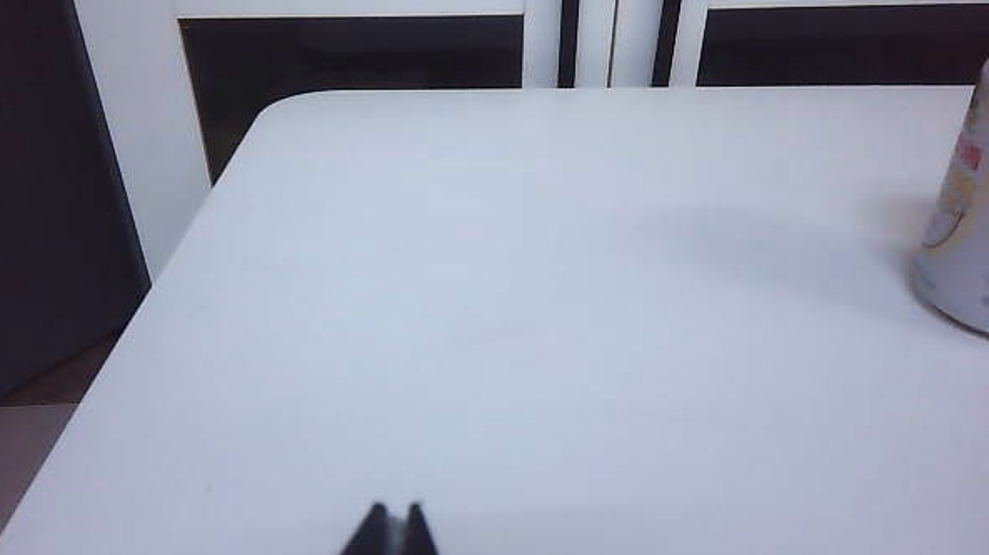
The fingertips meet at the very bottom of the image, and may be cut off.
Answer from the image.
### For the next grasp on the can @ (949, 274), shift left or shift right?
The can @ (949, 274) is positioned to the gripper's right.

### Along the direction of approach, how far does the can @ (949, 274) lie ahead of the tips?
The forward offset of the can @ (949, 274) from the gripper's fingertips along the approach axis is 19.7 cm.

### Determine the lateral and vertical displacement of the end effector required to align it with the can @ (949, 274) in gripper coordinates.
To line the gripper up with the can @ (949, 274) in its own frame, it should move 20.1 cm right and 8.7 cm down.

